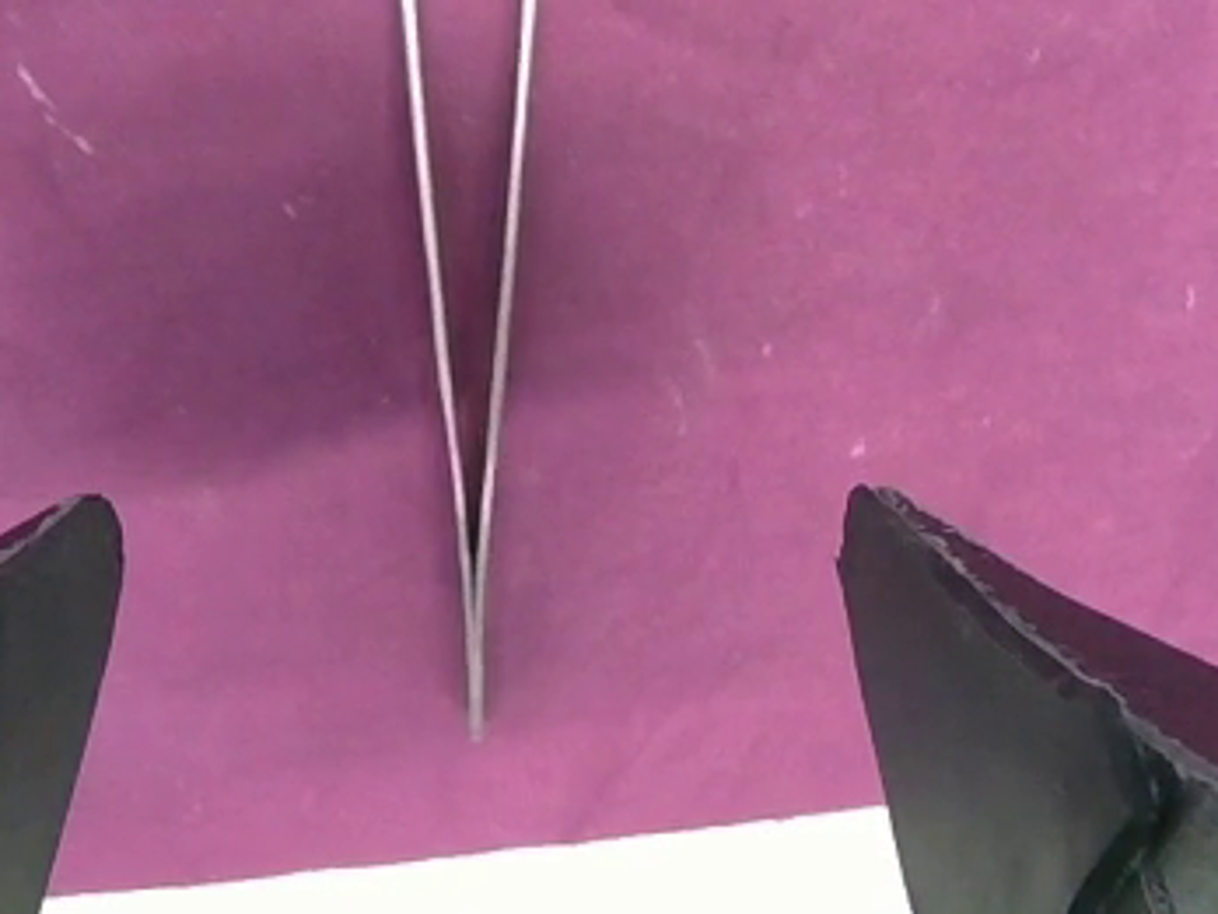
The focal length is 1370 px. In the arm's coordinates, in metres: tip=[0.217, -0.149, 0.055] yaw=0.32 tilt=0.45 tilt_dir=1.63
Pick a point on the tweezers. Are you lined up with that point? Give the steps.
Tweezers: pixel (470, 467)
Spot straight below the gripper: (457, 343)
Error right in the image ≈ 0.001 m
Error up in the image ≈ -0.019 m
Image right, in the arm's axes = (cos(yaw), sin(yaw)) = (cos(0.32), sin(0.32)) = (0.949, 0.315)
Image up, in the arm's axes = (-sin(yaw), cos(yaw)) = (-0.315, 0.949)
Move = error right × image right + error up × image up = 0.001 × (0.949, 0.315) + (-0.019) × (-0.315, 0.949) = (0.007, -0.018) m
New position = tip + move = (0.217, -0.149) + (0.007, -0.018) = (0.224, -0.167) m
Length of the move = √(0.007² + (-0.018)²) = 0.019 m
Lined up (within 0.02 m)? 0.019 < 0.02, so yes
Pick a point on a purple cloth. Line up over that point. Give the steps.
Purple cloth: pixel (1100, 99)
Spot straight below the gripper: (457, 343)
Error right in the image ≈ 0.088 m
Error up in the image ≈ 0.032 m
Image right, in the arm's axes = (cos(yaw), sin(yaw)) = (cos(0.32), sin(0.32)) = (0.949, 0.315)
Image up, in the arm's axes = (-sin(yaw), cos(yaw)) = (-0.315, 0.949)
Move = error right × image right + error up × image up = 0.088 × (0.949, 0.315) + 0.032 × (-0.315, 0.949) = (0.073, 0.058) m
New position = tip + move = (0.217, -0.149) + (0.073, 0.058) = (0.290, -0.091) m
Length of the move = √(0.073² + 0.058²) = 0.093 m
Lined up before the move (within 0.02 m)? 0.093 ≥ 0.02, so no
